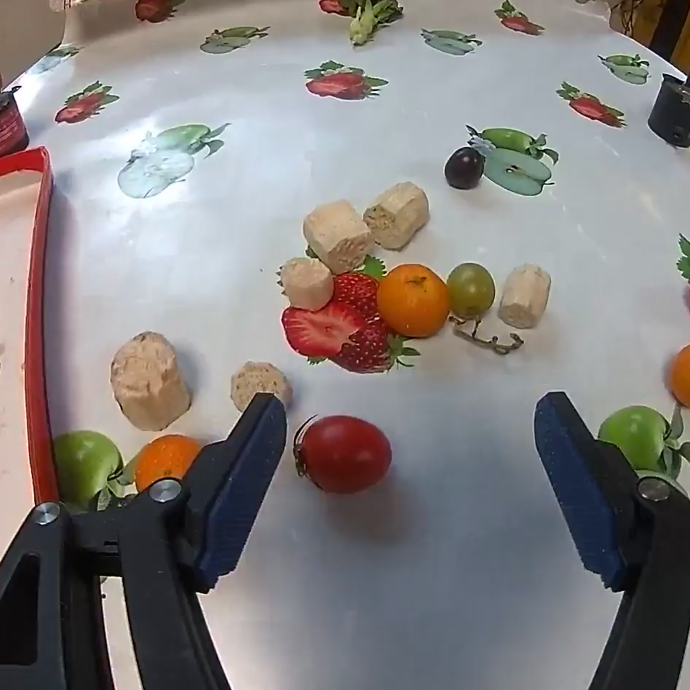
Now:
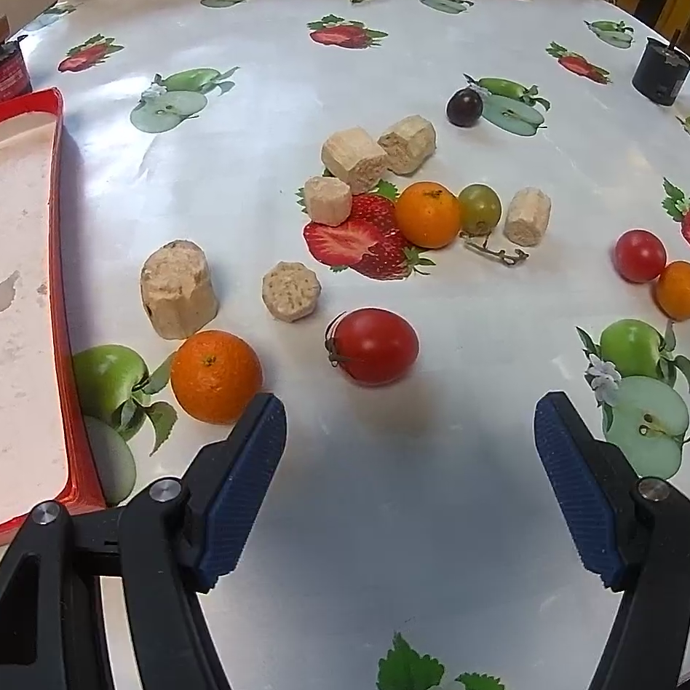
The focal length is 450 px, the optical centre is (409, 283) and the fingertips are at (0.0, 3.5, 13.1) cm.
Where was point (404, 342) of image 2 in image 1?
[376, 452]
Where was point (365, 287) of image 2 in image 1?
[342, 381]
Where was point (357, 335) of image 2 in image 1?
[325, 445]
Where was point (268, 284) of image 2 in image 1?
[236, 385]
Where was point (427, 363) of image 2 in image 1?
[403, 469]
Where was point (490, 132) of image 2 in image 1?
[492, 194]
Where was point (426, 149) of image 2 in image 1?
[416, 221]
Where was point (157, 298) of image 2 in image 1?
[125, 395]
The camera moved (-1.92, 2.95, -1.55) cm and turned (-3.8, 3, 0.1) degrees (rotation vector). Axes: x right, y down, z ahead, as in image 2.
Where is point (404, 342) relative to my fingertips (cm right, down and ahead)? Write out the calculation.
Same point in image 1: (376, 452)
Lens distortion: too large to triangulate
Estimated depth ≈ 17.4 cm
Right of the camera = (x - centre x) * depth / focal length = (404 - 409) * 17.4 / 450 = -0.2 cm
Down from the camera = (y - centre y) * depth / focal length = (342 - 283) * 17.4 / 450 = 2.3 cm
From the fingertips = (right, down, depth) - fingertips = (-0.2, 2.3, 17.4) - (0.0, 3.5, 13.1) = (-0.2, -1.2, 4.3) cm
Between the fingers? no
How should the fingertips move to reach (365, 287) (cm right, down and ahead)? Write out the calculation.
Same point in image 1: (342, 381)
Lens distortion: small
With the camera's turn undone = (342, 381) rotated by (3.8, -3, -0.1) degrees = (319, 351)
Disparity in y = 351 - 287 = 64 px
Pixels from centre = 351 - 283 = 68 px
Depth = (focal length * move down - pixels from centre * move ahead) / disparity = (450 * 2.95 - 68 * (-1.55)) / 64 = (1327.5 - (-105.4)) / 64 = 1432.9 / 64 = 22.4 cm
Right of the camera = (x - centre x) * depth / focal length = (365 - 409) * 22.4 / 450 = -2.2 cm
Down from the camera = (y - centre y) * depth / focal length = (287 - 283) * 22.4 / 450 = 0.2 cm
From the fingertips = (right, down, depth) - fingertips = (-2.2, 0.2, 22.4) - (0.0, 3.5, 13.1) = (-2.2, -3.3, 9.3) cm
Between the fingers? no
